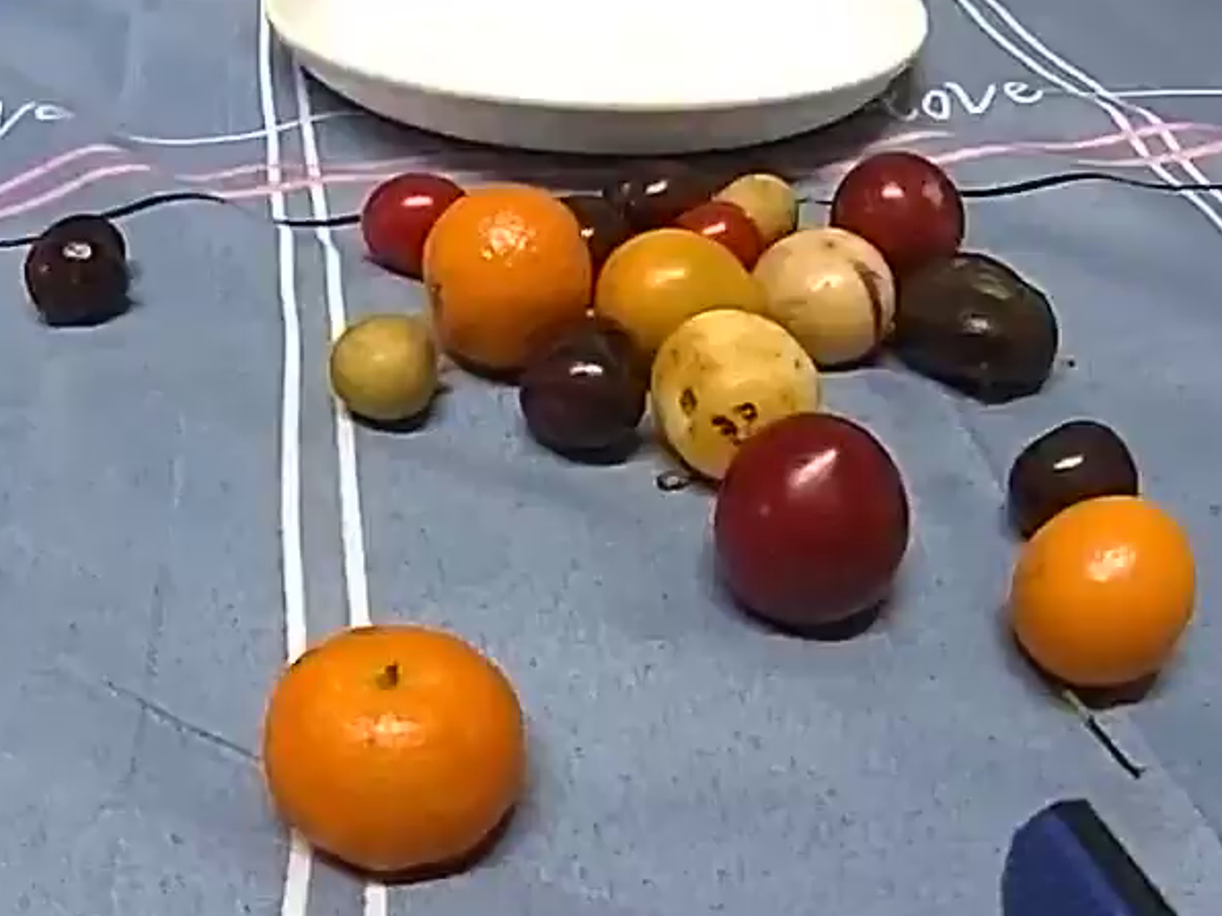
Does the orange fruit @ (389, 744) fall inside the right half of the frame?
Answer: no
One statement says the orange fruit @ (389, 744) is right of the image centre; another says it is left. Which should be accepted, the first or the second?
Answer: the second
